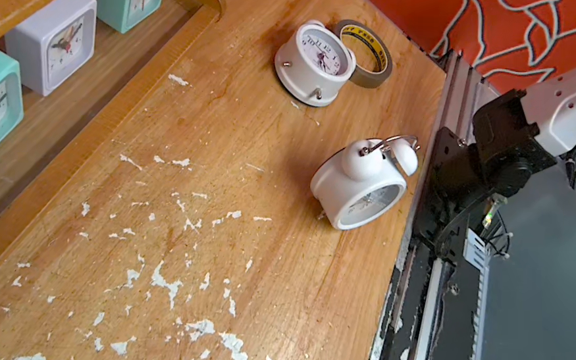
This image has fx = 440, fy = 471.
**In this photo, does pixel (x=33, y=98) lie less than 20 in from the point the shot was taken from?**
yes

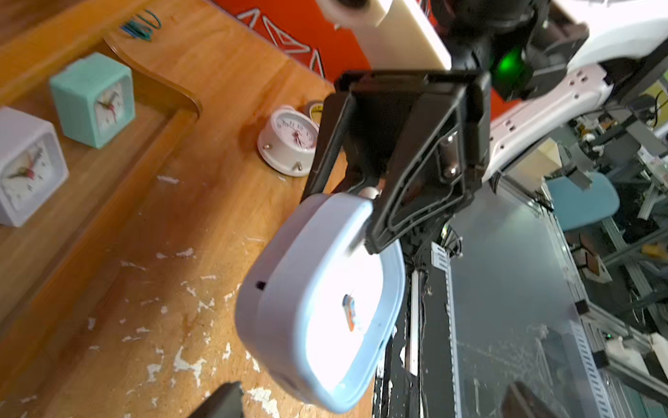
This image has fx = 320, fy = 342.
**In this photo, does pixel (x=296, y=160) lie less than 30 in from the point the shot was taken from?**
yes

